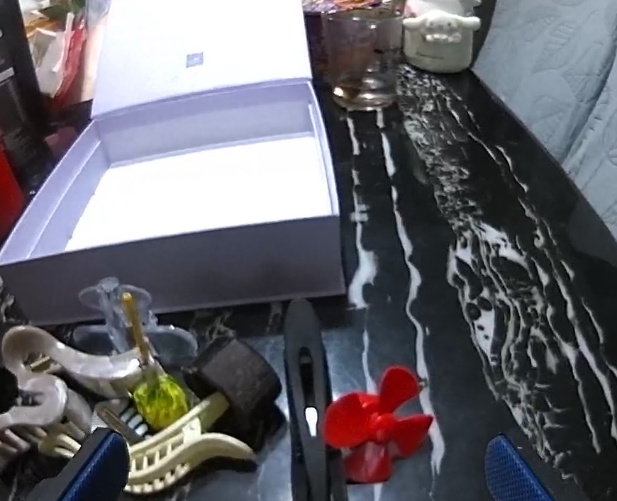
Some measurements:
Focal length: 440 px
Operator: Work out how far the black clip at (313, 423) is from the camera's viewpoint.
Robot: 0.180 m
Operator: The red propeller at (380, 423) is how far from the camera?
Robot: 0.170 m
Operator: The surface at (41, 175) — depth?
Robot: 0.443 m
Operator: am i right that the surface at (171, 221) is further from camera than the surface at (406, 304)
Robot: yes
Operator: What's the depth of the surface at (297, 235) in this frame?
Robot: 0.233 m
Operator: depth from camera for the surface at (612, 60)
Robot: 0.498 m
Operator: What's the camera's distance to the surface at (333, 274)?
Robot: 0.253 m
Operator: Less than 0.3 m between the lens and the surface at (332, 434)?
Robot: yes
